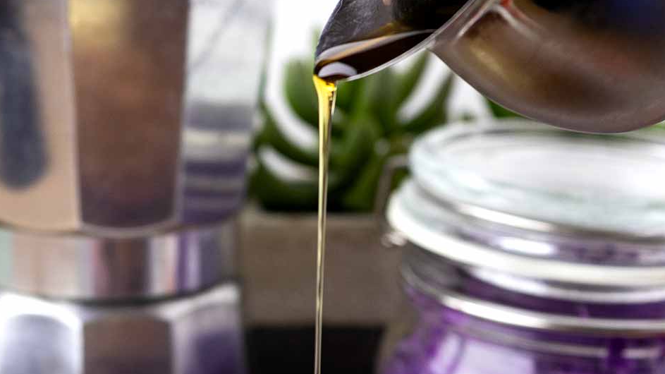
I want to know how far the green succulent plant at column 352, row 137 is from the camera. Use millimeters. 654 mm from the camera.
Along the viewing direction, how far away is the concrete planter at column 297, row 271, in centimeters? Its depth is about 66.8 cm.
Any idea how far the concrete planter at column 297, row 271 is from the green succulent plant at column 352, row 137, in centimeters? Approximately 4.7 cm.
